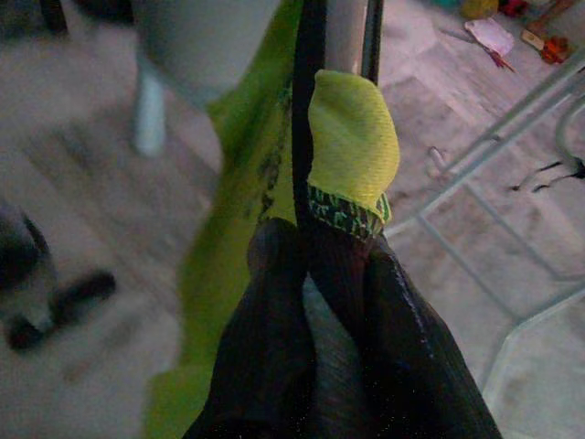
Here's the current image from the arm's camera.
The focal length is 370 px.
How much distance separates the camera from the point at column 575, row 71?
The point at column 575, row 71 lies at roughly 57.1 cm from the camera.
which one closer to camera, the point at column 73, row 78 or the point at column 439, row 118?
When the point at column 73, row 78 and the point at column 439, row 118 are compared by distance to the camera, the closer is the point at column 73, row 78.
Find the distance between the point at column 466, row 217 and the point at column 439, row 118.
distance from the point at column 466, row 217 to the point at column 439, row 118 is roughly 42.2 cm
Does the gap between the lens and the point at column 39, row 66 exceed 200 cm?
No
